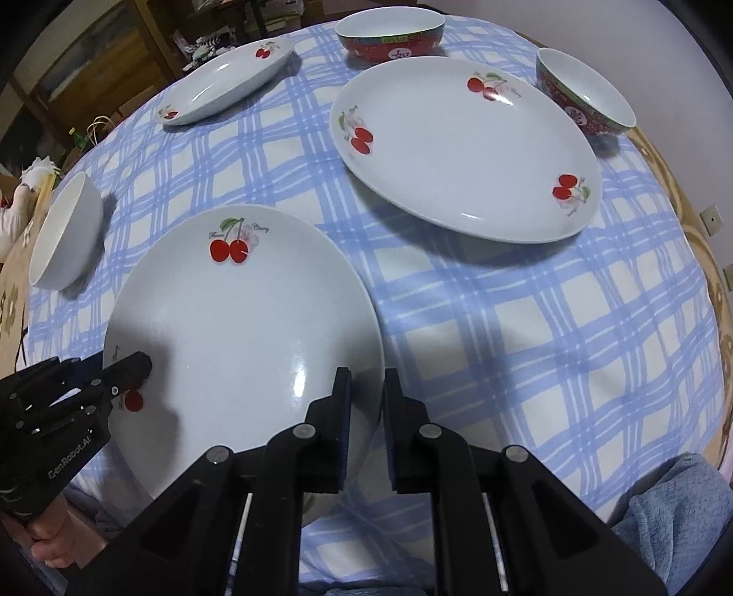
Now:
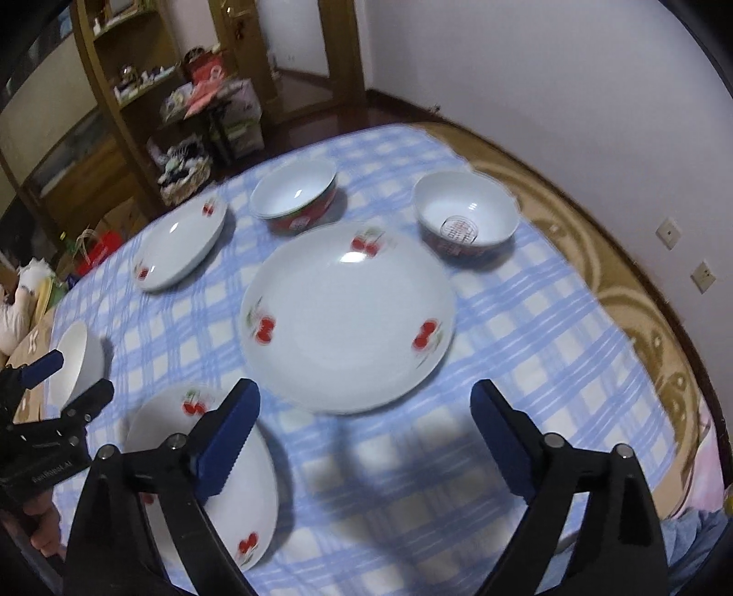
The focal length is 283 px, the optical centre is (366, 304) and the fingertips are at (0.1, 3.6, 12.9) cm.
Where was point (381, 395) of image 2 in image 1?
[521, 234]
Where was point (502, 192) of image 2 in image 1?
[616, 92]
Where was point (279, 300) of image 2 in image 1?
[378, 115]
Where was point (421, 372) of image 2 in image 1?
[573, 222]
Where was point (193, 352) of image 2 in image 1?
[234, 180]
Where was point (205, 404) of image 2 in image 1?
[248, 240]
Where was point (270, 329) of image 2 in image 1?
[367, 141]
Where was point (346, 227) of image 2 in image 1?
[462, 64]
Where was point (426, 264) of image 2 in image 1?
[560, 120]
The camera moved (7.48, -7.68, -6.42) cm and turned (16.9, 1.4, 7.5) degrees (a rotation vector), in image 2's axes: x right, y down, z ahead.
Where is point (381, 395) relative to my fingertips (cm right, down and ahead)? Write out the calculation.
In image 1: (521, 234)
Lens distortion: too large to triangulate
Estimated depth: about 20.7 cm
Right of the camera: about 1.2 cm
Down from the camera: about 7.0 cm
From the fingertips = (right, down, depth) - fingertips = (1.2, 7.0, 20.7) - (0.1, 3.6, 12.9) = (1.1, 3.4, 7.8) cm
Between the fingers? no
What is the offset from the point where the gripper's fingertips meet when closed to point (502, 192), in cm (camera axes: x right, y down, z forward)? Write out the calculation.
In image 1: (616, 92)
Lens distortion: too large to triangulate
Estimated depth: about 26.6 cm
Right of the camera: about 15.0 cm
Down from the camera: about -12.2 cm
From the fingertips = (right, down, depth) - fingertips = (15.0, -12.2, 26.6) - (0.1, 3.6, 12.9) = (14.9, -15.8, 13.7) cm
Between the fingers? no
